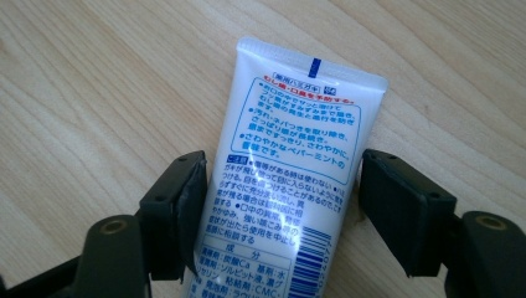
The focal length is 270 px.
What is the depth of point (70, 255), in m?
0.10
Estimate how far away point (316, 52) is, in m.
0.12
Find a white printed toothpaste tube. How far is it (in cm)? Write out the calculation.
Position in the image: (304, 103)
Endpoints: (213, 166), (349, 195)
Span in the image = √((349 − 213)² + (195 − 166)²) = 139 px
True span ≈ 4.6 cm
Depth = focal length × true span ÷ span in the image = 270 × 4.6 ÷ 139 = 8.9 cm
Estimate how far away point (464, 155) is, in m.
0.11
